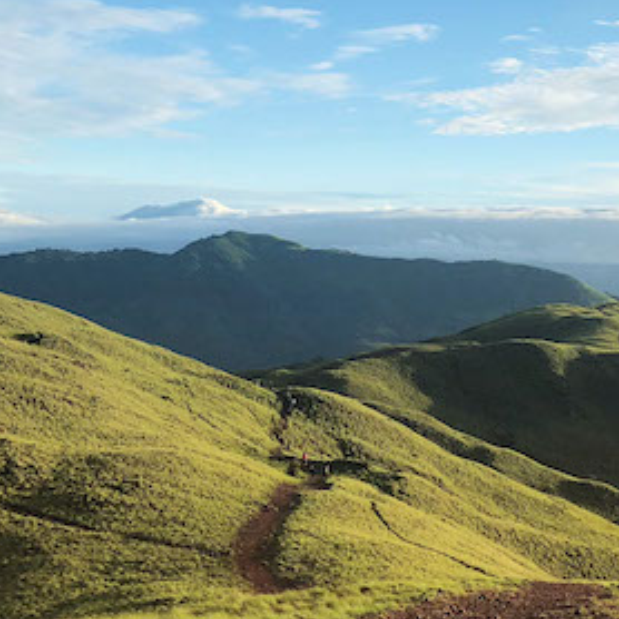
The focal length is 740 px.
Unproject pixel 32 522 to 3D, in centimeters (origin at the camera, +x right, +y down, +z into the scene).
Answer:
(-1280, 1021, 3736)

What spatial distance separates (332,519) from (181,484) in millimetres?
8913

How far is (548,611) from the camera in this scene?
23030 mm

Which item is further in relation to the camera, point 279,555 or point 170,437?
point 170,437

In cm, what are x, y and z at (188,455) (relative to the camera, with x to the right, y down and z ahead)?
(-767, 981, 5063)

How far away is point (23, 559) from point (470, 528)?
35.2m

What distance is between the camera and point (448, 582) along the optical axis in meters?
30.9

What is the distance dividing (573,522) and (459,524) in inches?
763

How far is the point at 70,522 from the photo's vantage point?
3778cm

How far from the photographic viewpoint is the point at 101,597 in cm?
2806

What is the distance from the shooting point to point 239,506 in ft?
139

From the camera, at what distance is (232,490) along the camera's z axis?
4535 centimetres

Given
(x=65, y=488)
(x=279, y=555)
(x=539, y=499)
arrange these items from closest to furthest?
(x=279, y=555)
(x=65, y=488)
(x=539, y=499)

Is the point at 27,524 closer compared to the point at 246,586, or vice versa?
the point at 246,586

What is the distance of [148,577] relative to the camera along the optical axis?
102 feet

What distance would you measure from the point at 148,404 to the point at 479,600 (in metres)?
50.0

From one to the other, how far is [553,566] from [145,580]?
34952 mm

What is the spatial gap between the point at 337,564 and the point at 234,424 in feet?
144

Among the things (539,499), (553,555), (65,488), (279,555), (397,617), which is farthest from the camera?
(539,499)

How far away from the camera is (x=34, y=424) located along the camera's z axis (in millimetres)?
54293

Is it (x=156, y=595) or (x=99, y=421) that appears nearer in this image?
(x=156, y=595)

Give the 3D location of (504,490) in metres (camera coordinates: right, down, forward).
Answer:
(20.83, 19.49, 76.29)

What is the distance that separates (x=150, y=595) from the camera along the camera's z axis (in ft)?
89.5
